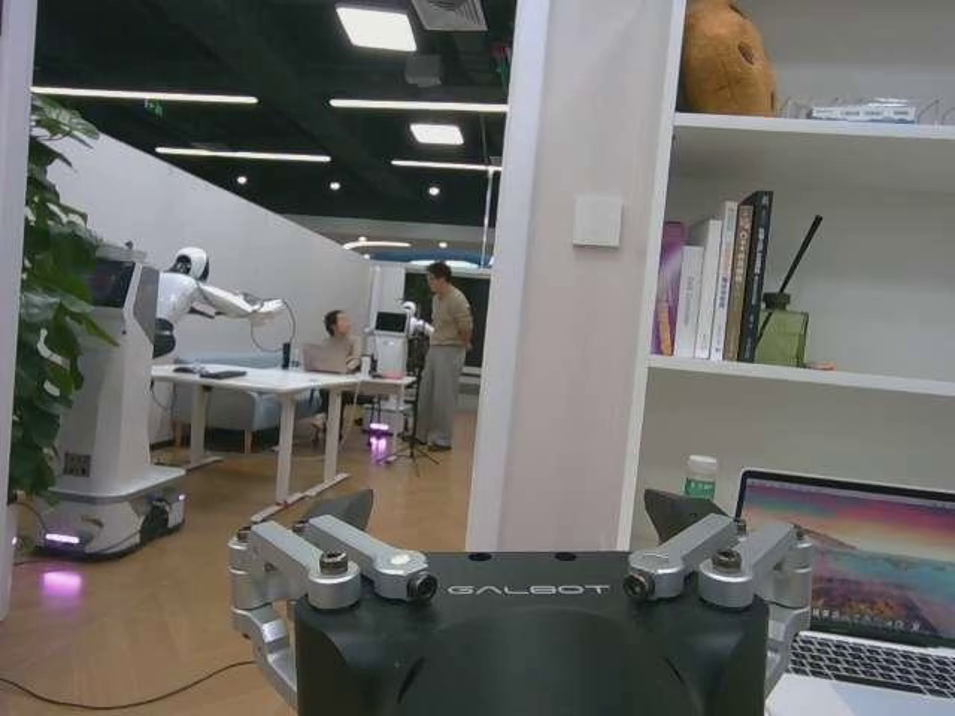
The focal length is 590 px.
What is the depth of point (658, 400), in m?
1.074
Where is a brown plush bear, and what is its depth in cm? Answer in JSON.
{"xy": [727, 70], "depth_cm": 81.5}
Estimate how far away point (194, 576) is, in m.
2.407
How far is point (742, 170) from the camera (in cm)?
98.3
